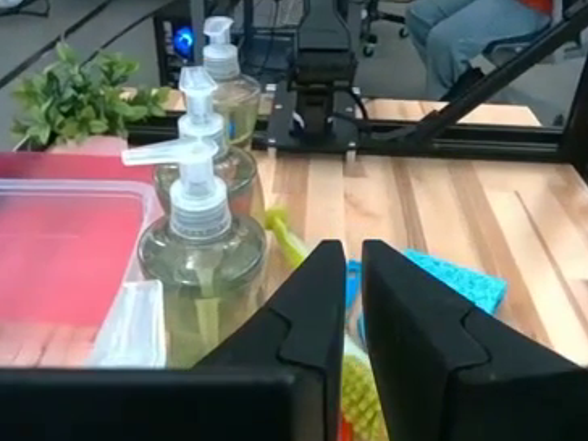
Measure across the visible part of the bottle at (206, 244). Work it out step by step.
True span ~ 6.0 cm
Edges: (139, 263), (262, 229)
Span in the image = sqrt((262 - 139)**2 + (263 - 229)**2) = 128 px
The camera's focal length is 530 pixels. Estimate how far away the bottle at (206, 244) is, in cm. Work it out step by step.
Distance = focal length * true span / span in the image = 530 * 6.0 / 128 = 24.8 cm
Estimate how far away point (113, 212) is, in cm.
38.3
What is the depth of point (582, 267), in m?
0.51
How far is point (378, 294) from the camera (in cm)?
8.6
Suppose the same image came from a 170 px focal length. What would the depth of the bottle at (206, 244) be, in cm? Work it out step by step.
Distance = focal length * true span / span in the image = 170 * 6.0 / 128 = 8.0 cm
